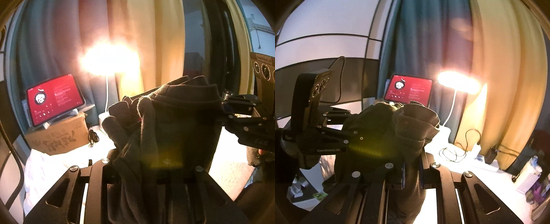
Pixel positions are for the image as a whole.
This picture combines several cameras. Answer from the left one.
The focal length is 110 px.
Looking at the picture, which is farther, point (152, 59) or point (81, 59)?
point (152, 59)

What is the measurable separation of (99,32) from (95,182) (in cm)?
45.8

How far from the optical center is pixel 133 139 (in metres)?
0.08

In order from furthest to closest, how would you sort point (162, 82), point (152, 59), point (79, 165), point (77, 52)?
point (162, 82) → point (152, 59) → point (77, 52) → point (79, 165)

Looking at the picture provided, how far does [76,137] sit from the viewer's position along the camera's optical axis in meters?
0.35

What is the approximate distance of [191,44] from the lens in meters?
0.83

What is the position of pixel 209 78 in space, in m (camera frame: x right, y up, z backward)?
(0.880, 0.418, -1.005)

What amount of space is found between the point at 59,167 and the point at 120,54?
0.46 metres

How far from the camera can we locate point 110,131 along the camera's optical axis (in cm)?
8.5

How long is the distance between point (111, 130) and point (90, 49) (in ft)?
1.31

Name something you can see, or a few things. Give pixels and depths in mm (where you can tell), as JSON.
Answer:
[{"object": "desk lamp", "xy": [110, 58], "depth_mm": 375}, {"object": "cardboard box", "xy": [60, 136], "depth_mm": 307}, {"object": "tablet", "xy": [55, 100], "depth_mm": 315}, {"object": "garment", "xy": [172, 124]}, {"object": "curtain", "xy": [145, 34], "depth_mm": 370}, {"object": "table", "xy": [71, 155]}]

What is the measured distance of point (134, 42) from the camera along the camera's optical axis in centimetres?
35.6

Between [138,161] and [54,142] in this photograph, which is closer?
[138,161]

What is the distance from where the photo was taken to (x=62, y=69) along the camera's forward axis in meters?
0.36

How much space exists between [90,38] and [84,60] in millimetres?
95

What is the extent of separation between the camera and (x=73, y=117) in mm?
335

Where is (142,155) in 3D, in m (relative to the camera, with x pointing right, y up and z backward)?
(0.004, -0.028, -0.067)

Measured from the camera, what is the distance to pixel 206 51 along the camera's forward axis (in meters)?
0.89
